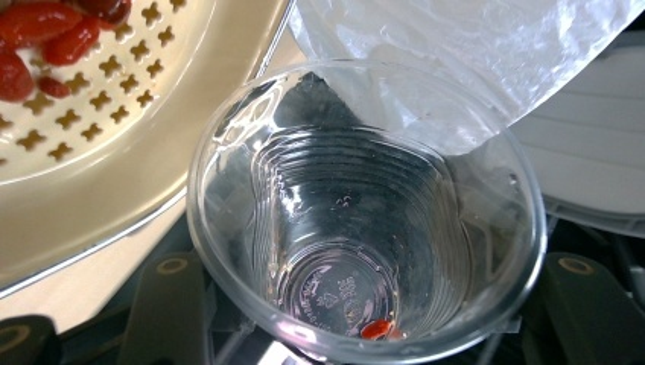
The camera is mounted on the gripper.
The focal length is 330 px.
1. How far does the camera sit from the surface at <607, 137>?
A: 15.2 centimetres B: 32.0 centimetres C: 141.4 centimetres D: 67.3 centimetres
B
